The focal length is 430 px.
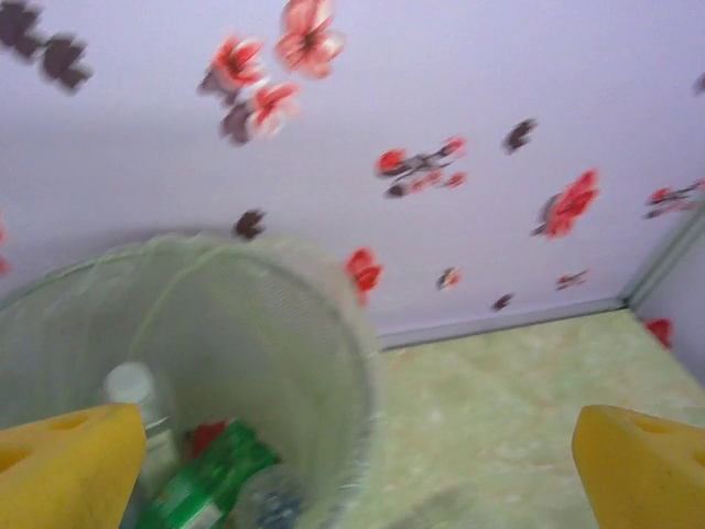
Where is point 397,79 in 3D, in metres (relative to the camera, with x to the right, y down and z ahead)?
(0.044, -0.180, 0.422)

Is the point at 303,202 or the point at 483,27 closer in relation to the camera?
the point at 483,27

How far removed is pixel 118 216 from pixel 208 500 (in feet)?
0.92

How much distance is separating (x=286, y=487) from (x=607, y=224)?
0.61 meters

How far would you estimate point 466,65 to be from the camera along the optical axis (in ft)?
1.42

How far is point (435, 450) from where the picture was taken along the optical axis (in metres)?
0.55

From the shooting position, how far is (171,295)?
0.37m

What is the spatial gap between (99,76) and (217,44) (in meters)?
0.10

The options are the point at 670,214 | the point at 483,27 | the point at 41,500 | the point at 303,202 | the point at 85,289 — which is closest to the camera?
the point at 41,500

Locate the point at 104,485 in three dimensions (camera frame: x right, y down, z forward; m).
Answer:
(-0.047, 0.041, 0.080)

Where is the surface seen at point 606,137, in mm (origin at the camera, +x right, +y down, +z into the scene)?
(331, -165, 559)

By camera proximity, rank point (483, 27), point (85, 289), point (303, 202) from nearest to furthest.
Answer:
point (85, 289), point (483, 27), point (303, 202)

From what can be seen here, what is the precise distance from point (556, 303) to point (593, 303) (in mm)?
83

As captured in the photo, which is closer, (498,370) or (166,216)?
(166,216)

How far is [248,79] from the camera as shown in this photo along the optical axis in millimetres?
379

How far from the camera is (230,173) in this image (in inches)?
17.04

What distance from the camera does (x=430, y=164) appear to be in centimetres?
50.2

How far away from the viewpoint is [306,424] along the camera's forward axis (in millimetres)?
394

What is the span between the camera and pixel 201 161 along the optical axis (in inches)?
16.32

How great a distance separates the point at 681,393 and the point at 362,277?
54.6 centimetres

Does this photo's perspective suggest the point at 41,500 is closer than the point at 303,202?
Yes

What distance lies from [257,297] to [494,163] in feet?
1.11

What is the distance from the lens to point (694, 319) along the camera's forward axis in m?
0.76
